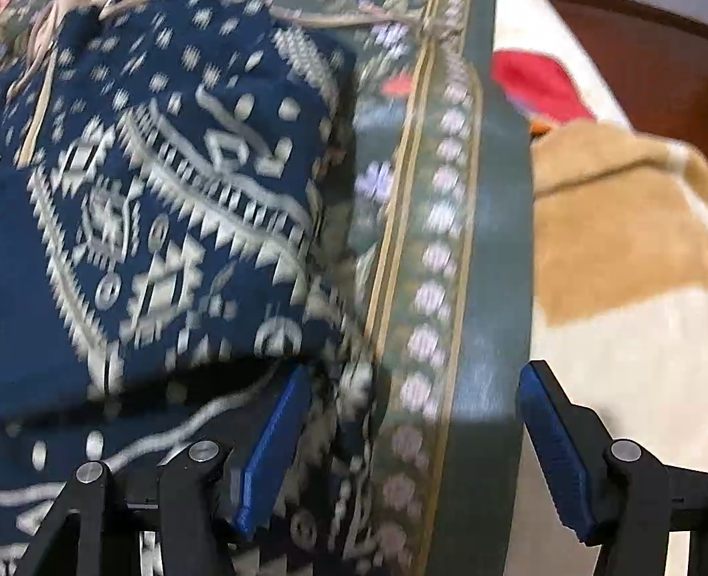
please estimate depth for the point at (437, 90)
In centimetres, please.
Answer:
19.4 cm.
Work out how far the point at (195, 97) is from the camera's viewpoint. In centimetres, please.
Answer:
15.3 cm.
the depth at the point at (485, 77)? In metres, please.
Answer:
That's 0.225 m.
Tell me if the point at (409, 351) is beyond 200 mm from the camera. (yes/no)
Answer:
No.
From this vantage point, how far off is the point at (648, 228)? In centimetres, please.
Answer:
It's about 14.8 cm away.
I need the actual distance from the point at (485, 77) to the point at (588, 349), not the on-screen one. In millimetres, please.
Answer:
I'd say 182 mm.
